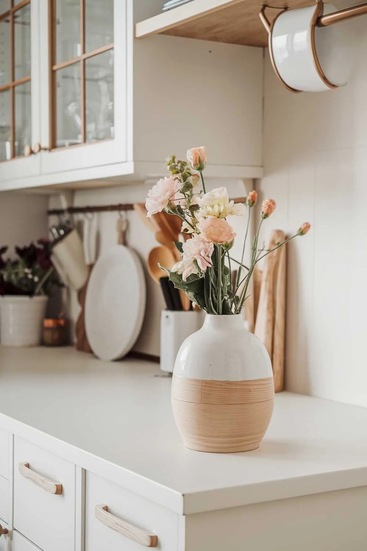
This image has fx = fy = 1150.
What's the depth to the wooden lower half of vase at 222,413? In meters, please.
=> 1.66
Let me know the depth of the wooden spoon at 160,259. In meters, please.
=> 2.45
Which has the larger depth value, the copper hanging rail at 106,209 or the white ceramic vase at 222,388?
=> copper hanging rail
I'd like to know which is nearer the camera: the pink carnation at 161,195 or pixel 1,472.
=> pink carnation at 161,195
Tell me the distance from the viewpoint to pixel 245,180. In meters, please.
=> 2.25
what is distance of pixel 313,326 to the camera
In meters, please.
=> 2.11
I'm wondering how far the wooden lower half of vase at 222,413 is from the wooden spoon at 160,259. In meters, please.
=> 0.82
